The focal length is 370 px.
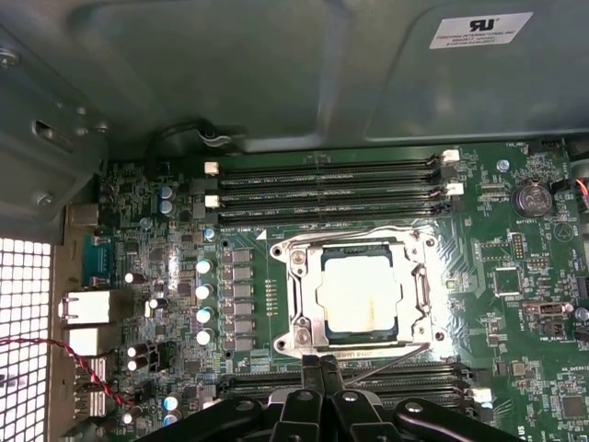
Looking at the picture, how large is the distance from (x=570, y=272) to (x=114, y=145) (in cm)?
28.5

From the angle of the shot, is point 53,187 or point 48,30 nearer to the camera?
point 48,30

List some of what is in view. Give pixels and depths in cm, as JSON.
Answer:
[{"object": "green motherboard", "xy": [497, 240], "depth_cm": 22.5}, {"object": "cpu cover", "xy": [417, 299], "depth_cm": 21.5}]

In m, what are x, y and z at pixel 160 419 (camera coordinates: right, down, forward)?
(-0.078, 0.114, 0.212)

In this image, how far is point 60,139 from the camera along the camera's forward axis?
15.7cm

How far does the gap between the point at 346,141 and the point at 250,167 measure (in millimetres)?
62

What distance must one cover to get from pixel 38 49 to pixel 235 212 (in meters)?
0.13

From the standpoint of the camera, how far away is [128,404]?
0.632ft

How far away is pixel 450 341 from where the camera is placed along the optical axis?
216mm

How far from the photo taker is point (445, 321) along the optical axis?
0.22 metres

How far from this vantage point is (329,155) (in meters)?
0.23

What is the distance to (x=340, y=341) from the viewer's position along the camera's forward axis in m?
0.21

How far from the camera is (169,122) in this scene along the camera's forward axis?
0.19 meters

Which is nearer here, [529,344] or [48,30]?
[48,30]

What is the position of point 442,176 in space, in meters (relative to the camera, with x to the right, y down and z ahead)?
(0.088, -0.029, 0.214)

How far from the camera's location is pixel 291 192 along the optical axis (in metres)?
0.23

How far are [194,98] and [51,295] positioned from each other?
0.412ft

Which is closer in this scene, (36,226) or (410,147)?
(36,226)
